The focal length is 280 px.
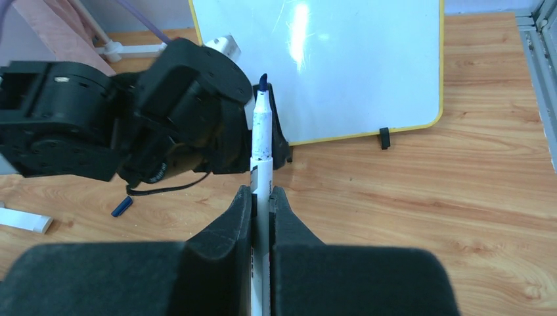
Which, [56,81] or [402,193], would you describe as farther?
[402,193]

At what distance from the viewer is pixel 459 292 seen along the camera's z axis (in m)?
0.333

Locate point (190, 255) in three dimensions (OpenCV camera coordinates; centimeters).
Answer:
(-1.1, 1.3, 3.7)

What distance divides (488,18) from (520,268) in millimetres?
497

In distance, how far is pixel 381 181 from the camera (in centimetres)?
43.0

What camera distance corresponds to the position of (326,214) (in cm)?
42.1

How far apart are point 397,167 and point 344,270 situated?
44.4 centimetres

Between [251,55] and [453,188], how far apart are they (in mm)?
355

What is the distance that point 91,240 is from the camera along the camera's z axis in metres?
0.488

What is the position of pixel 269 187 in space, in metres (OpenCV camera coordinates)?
(-0.003, 0.013, 0.123)

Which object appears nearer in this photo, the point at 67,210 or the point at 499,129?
the point at 499,129

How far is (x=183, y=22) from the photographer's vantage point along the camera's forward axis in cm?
82.0

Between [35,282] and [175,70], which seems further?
[175,70]

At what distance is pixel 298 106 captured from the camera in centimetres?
44.8

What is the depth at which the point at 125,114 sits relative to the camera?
21.4 cm

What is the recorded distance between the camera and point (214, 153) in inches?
10.38

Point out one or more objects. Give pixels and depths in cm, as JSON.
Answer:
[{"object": "marker", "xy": [261, 131], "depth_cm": 11.7}]

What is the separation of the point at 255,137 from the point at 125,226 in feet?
1.532
